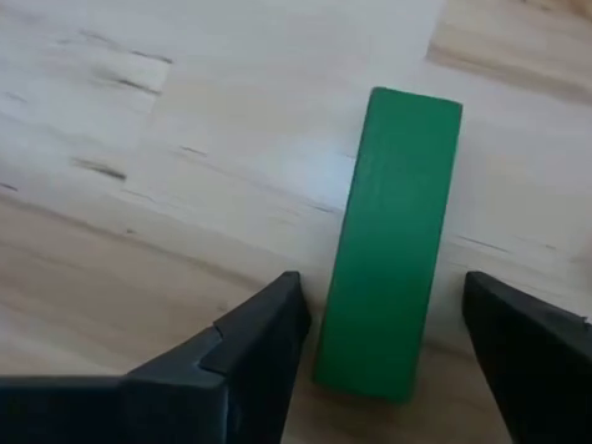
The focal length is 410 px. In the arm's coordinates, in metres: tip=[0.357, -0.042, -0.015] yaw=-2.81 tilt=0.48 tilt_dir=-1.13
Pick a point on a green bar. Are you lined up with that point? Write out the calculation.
Green bar: pixel (391, 250)
Spot straight below the gripper: (392, 291)
Offset right in the picture ≈ -0.001 m
Offset up in the picture ≈ 0.010 m
Picture right, in the arm's axes = (cos(yaw), sin(yaw)) = (cos(-2.81), sin(-2.81)) = (-0.946, -0.326)
Picture up, in the arm's axes = (-sin(yaw), cos(yaw)) = (0.326, -0.946)
Move = offset right · picture right + offset up · picture up = -0.001 · (-0.946, -0.326) + 0.010 · (0.326, -0.946) = (0.004, -0.009) m
Target = tip + move = (0.357, -0.042) + (0.004, -0.009) = (0.361, -0.051) m
Length of the move = √(0.004² + (-0.009)²) = 0.010 m
Lined up (within 0.02 m)? 0.010 < 0.02, so yes
